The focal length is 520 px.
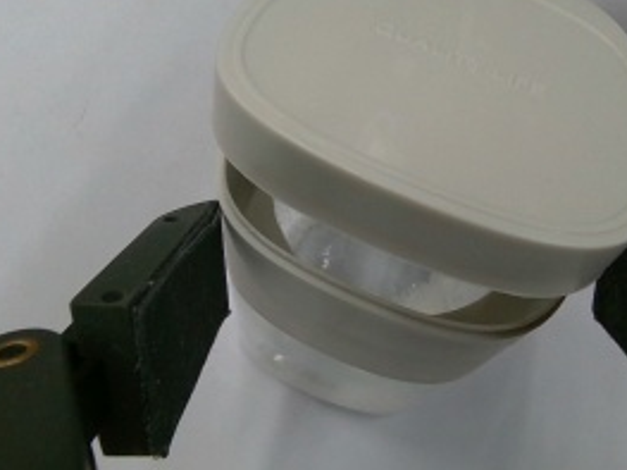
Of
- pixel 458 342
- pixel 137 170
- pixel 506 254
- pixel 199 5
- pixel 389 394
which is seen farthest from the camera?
pixel 199 5

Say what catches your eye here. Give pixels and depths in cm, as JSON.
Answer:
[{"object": "lid", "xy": [439, 108], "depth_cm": 7.7}]

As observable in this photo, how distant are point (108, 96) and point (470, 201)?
201 mm

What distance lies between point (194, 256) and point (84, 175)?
0.144 metres

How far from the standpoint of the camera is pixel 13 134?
0.713ft

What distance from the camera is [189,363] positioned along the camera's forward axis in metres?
0.088

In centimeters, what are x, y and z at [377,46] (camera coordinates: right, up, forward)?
(1.1, 3.0, 8.2)

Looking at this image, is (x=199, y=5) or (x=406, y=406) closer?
(x=406, y=406)

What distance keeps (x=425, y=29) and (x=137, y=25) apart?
201 mm

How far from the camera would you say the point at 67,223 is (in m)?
0.201

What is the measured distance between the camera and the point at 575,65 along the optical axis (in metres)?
0.086

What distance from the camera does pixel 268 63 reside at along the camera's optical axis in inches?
3.03

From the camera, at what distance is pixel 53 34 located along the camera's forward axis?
24.2cm

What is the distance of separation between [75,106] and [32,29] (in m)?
0.050

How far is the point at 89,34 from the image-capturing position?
0.243 m

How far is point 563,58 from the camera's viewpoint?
0.086 metres

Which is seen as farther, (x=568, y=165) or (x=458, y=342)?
(x=458, y=342)

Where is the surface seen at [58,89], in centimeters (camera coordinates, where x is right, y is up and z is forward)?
(-10.8, 6.2, 22.9)
